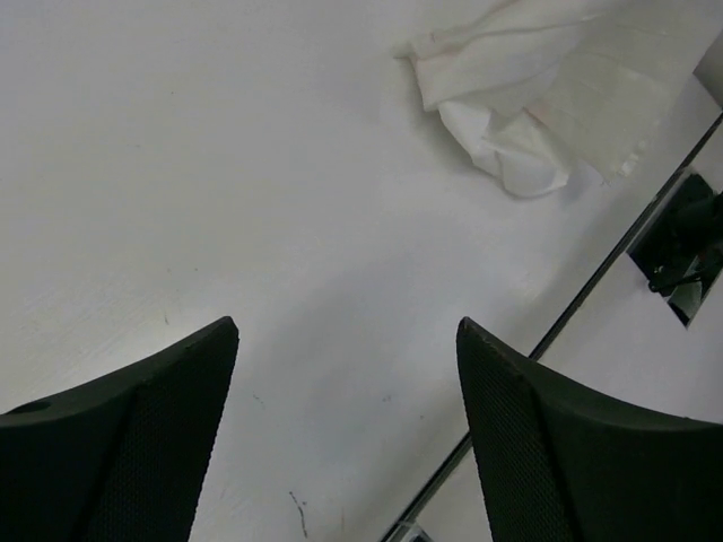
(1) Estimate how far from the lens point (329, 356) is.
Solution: Estimated at 41.3 centimetres.
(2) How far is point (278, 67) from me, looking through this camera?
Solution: 46.6 centimetres, roughly.
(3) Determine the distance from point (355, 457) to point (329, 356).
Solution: Straight line: 9.4 centimetres.
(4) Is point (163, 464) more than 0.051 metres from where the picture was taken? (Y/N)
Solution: Y.
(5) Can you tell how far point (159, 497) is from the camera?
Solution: Approximately 9.3 centimetres.
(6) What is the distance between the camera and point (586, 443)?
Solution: The depth is 6.2 centimetres.
